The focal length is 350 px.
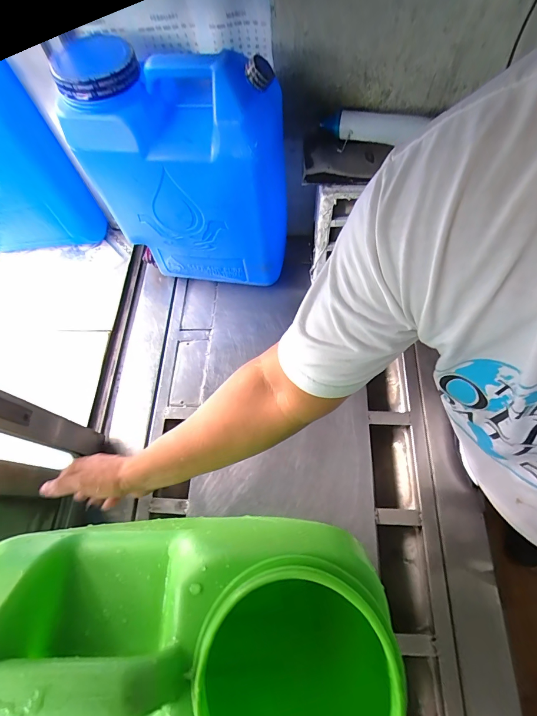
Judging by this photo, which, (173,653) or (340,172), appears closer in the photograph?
(173,653)

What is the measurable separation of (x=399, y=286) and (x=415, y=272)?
1.6 centimetres

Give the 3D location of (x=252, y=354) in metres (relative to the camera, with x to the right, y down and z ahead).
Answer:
(-0.034, -0.007, 0.773)

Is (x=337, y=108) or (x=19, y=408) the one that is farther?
(x=337, y=108)

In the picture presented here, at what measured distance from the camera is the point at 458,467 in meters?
0.662

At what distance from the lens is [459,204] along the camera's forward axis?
0.649 ft

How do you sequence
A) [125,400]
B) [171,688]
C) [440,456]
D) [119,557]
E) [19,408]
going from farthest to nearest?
[125,400], [440,456], [19,408], [119,557], [171,688]

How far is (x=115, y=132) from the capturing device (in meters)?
0.529

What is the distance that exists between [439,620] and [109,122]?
36.05 inches

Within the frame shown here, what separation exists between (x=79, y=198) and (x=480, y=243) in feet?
3.094

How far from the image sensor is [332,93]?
1.962 ft

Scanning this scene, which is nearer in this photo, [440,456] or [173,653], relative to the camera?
[173,653]

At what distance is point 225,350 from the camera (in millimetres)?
772

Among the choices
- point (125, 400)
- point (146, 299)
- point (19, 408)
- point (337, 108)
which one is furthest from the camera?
point (146, 299)

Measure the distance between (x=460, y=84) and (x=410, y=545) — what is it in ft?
2.609

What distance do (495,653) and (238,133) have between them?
862mm

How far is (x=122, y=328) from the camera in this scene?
2.761 feet

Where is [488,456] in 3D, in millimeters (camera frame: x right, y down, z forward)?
(233, 104, 371)

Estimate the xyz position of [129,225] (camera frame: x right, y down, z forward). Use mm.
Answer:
(-277, -264, 699)

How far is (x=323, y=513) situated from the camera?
2.039 ft

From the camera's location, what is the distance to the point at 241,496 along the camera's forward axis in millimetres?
637

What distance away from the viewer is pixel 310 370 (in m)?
0.328

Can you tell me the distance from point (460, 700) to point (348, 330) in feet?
1.982
